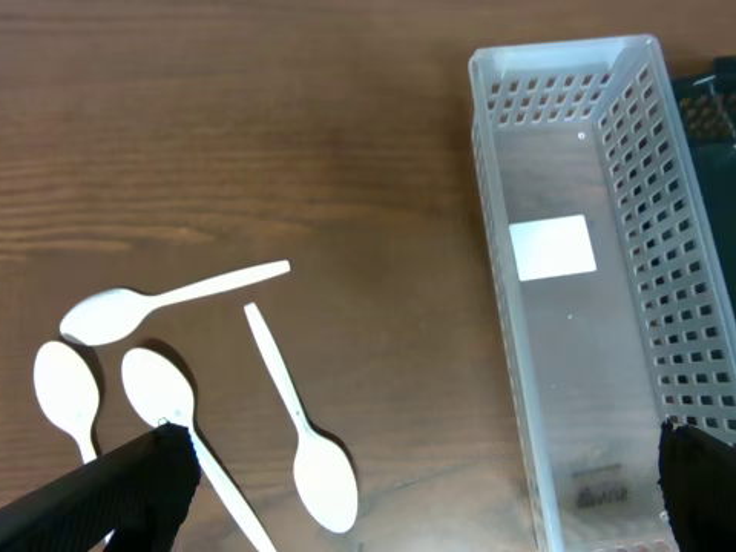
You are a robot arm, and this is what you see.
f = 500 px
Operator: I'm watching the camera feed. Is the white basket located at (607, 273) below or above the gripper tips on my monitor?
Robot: above
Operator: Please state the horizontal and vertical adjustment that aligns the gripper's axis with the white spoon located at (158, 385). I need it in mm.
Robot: 181 to the left and 145 down
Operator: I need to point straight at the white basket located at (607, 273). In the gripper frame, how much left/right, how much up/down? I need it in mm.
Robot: 142 to the right and 93 down
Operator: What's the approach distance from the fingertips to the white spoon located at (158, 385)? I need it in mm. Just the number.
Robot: 202
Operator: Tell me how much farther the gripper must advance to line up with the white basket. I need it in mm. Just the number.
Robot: 272
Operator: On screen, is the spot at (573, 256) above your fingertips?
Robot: yes
